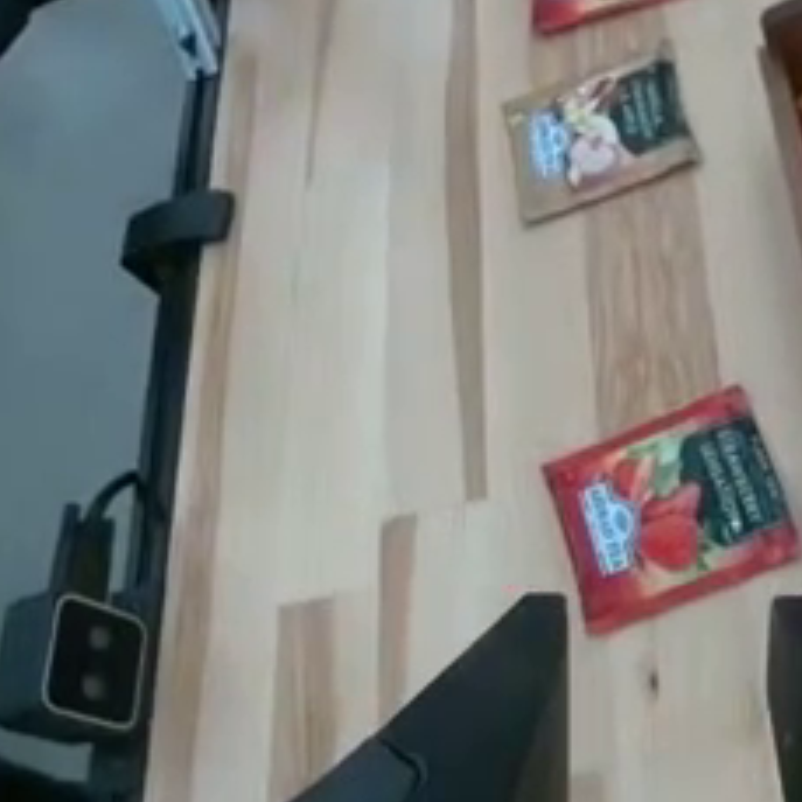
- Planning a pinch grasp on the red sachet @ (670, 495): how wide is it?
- 2.9 in
